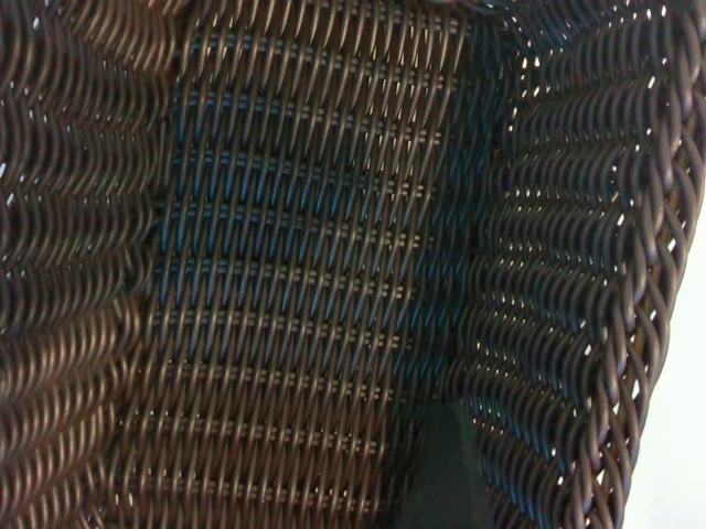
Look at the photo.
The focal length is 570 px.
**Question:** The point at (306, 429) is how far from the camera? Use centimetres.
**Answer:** 24.8 centimetres.

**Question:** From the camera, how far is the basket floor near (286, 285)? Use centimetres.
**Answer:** 24.4 centimetres.

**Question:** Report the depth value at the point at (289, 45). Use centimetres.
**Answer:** 23.6 centimetres.

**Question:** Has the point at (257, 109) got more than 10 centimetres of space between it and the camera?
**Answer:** Yes.

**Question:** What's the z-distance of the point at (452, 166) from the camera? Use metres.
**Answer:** 0.246 metres.

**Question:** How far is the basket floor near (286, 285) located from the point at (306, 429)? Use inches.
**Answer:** 2.5 inches.

